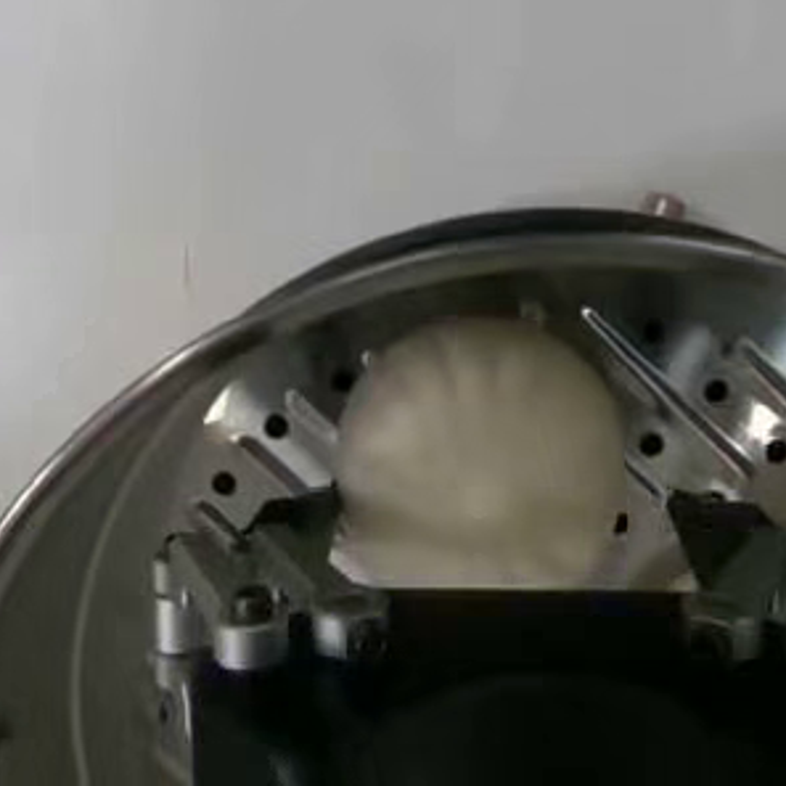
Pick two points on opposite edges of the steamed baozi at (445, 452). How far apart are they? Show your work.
Physical span ≈ 7.9 cm
Edges: (334, 450), (622, 456)
Apparent span = sqrt((622 - 334)^2 + (456 - 450)^2) = 288 px
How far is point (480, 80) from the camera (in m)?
0.373
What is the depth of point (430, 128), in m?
0.375
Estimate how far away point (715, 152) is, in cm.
37.6
